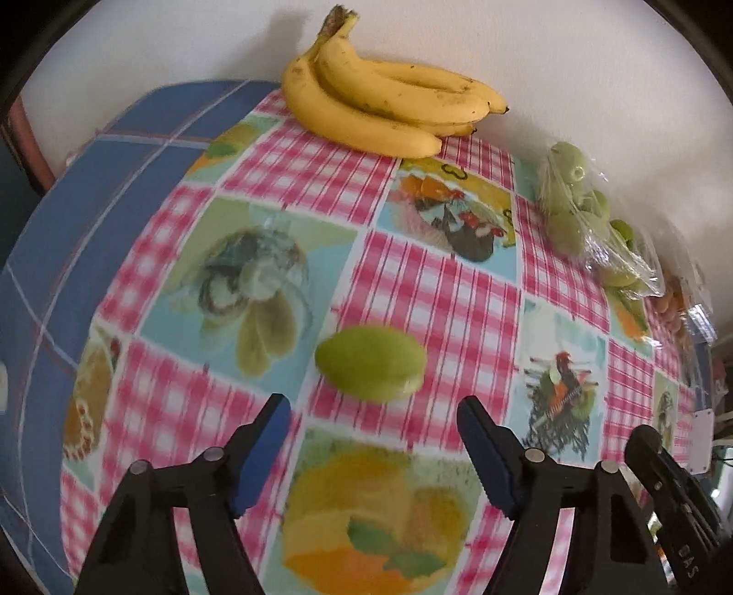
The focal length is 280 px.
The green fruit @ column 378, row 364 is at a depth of 12.5 centimetres.
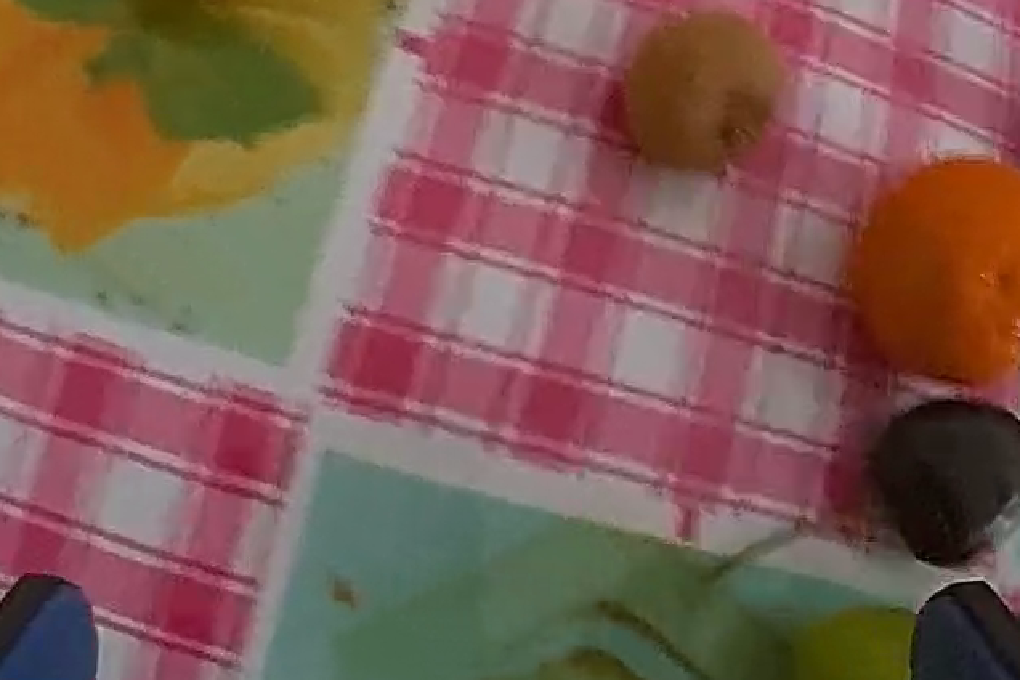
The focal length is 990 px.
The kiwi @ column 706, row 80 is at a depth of 14.2 centimetres.
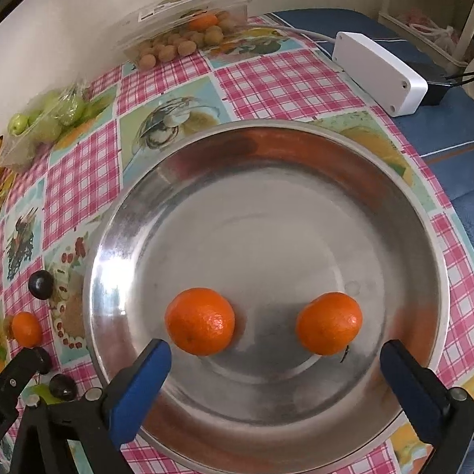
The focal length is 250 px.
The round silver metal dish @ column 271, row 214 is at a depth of 16.9 centimetres.
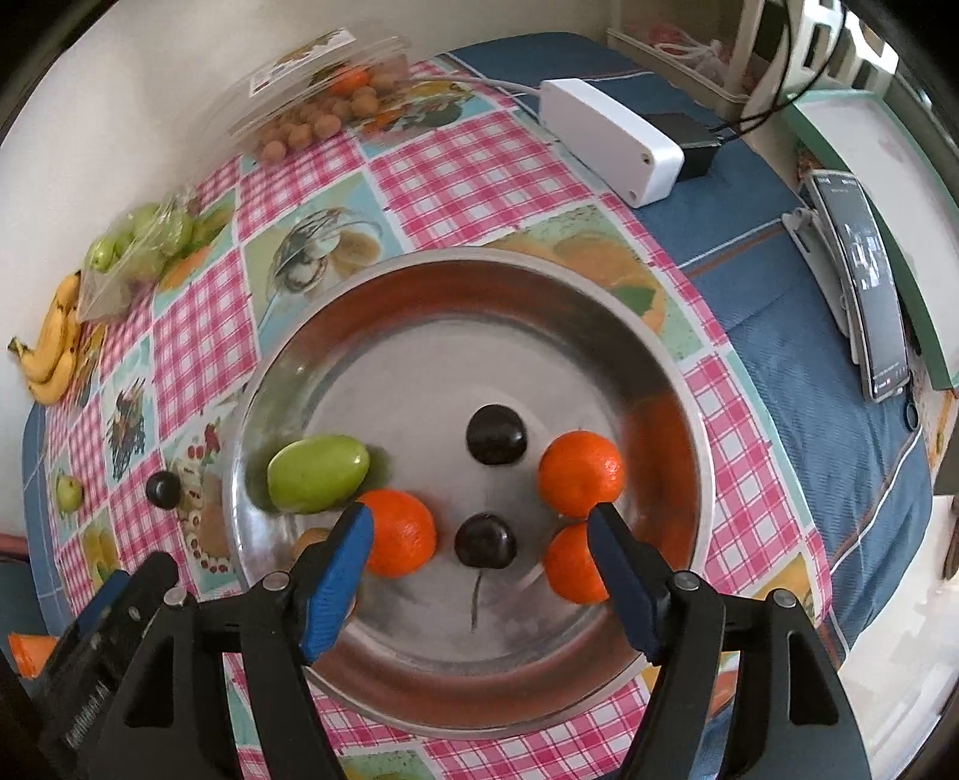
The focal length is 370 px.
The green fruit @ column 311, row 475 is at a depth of 15.3 centimetres.
